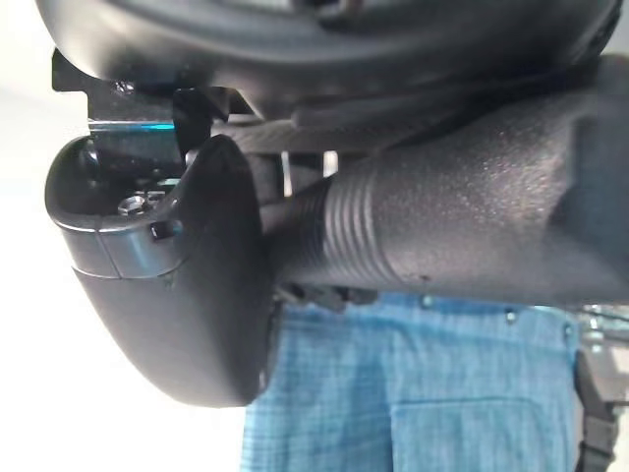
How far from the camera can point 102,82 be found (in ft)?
0.18

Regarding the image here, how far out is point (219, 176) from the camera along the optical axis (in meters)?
0.06

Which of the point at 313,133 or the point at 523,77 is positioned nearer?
the point at 523,77

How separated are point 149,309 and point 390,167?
0.06 m

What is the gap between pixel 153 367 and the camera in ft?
0.25

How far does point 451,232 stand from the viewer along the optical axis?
0.05m

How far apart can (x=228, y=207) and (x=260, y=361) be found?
0.163 ft

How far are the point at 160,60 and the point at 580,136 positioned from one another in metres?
0.07

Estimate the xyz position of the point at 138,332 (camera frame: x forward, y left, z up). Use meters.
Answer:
(0.068, 0.040, -0.020)

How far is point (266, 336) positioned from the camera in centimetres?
9.0

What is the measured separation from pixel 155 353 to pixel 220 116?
0.06 meters

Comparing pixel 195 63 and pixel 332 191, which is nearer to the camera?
pixel 195 63

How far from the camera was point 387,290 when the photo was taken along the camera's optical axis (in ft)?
0.23

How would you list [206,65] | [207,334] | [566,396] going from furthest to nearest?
[566,396], [207,334], [206,65]

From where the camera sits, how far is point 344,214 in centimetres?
6.6

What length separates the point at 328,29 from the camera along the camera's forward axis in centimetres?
4.2

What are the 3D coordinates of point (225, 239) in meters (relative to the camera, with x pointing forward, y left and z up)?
(0.064, 0.019, 0.001)

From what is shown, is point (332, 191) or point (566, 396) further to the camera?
point (566, 396)

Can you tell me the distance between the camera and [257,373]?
88 millimetres

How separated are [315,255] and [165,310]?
35 millimetres

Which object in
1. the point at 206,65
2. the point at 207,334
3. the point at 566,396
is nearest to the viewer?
the point at 206,65

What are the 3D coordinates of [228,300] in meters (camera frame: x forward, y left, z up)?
(0.069, 0.020, -0.013)

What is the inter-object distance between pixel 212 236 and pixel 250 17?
38 mm
